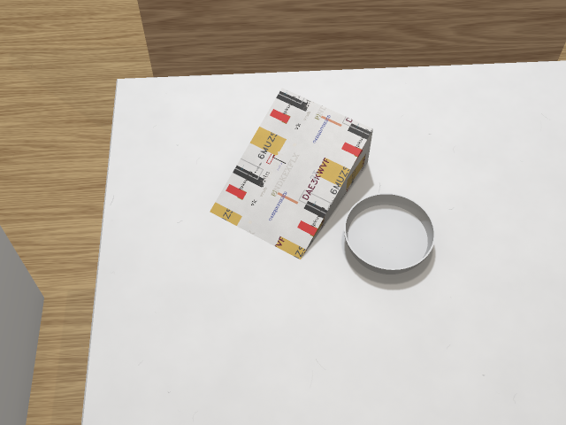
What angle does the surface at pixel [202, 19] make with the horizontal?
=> 90 deg
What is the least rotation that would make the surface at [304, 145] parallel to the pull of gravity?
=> 69 deg
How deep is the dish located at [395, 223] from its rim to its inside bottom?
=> 1.7 centimetres
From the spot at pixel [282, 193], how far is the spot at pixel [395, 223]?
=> 13.9 centimetres
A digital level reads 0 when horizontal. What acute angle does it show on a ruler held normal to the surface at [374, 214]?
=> 90 deg
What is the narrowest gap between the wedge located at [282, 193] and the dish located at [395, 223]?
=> 2.1 centimetres
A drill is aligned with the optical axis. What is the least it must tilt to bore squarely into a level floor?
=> 34 deg
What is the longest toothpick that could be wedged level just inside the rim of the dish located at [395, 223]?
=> 10.1 centimetres
